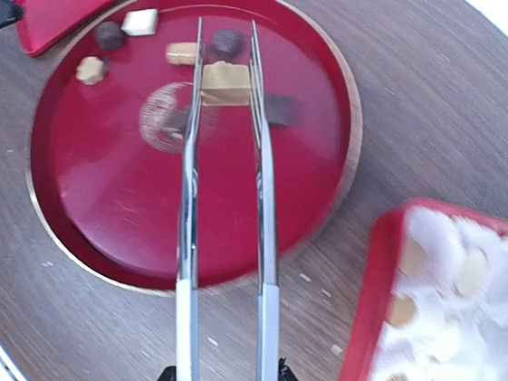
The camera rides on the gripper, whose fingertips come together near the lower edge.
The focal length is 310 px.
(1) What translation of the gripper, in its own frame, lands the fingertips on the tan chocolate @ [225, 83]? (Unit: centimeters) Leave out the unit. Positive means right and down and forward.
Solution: (-0.1, -8.9, 8.6)
